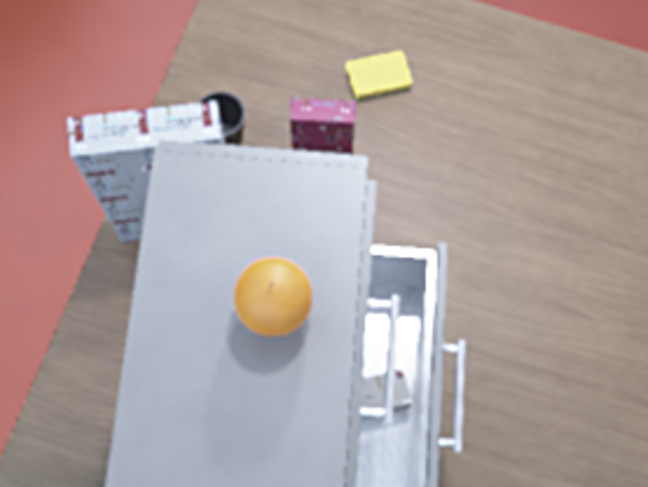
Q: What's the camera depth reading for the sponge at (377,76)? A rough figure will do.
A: around 1.6 m
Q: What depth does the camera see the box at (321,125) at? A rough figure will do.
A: around 1.4 m
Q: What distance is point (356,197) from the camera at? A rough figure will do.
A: around 1.0 m
